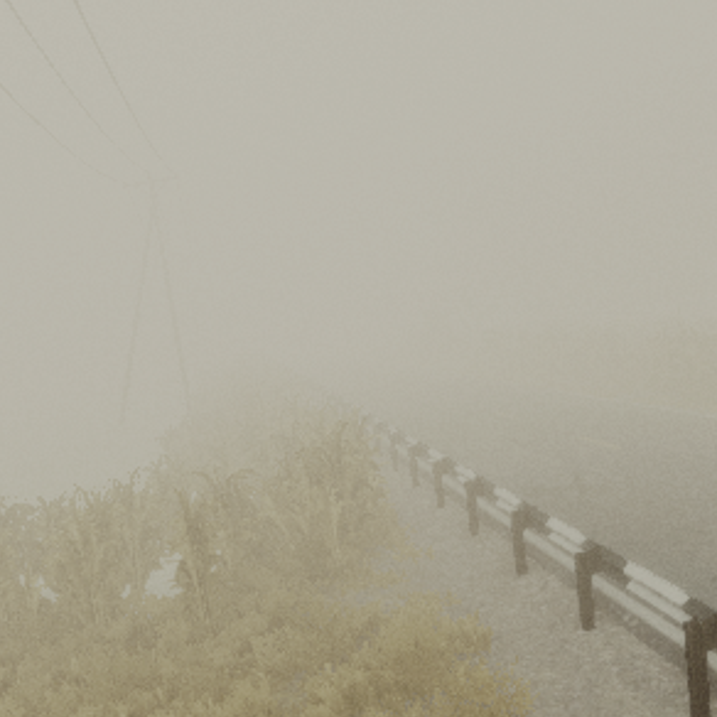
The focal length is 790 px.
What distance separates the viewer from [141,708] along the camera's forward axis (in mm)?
7530

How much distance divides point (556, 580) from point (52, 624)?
6.47m

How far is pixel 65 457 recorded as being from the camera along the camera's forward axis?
33940 mm

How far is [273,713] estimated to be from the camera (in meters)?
7.17

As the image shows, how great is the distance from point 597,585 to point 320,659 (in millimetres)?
3526

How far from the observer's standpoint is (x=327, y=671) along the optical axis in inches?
298

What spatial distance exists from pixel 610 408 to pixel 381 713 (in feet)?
57.0

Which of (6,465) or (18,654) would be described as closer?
(18,654)

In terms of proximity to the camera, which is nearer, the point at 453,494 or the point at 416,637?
the point at 416,637

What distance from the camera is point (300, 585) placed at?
10788 mm

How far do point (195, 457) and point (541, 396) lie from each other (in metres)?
12.7

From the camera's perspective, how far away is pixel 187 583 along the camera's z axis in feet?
31.9

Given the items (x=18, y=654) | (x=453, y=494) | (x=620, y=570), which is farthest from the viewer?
(x=453, y=494)

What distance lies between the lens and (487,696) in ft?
21.0

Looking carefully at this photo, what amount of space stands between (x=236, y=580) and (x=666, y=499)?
674 centimetres

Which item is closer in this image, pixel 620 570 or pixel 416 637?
pixel 416 637

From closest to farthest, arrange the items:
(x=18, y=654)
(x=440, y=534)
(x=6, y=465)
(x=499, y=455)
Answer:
(x=18, y=654), (x=440, y=534), (x=499, y=455), (x=6, y=465)

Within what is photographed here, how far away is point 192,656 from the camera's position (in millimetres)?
8736
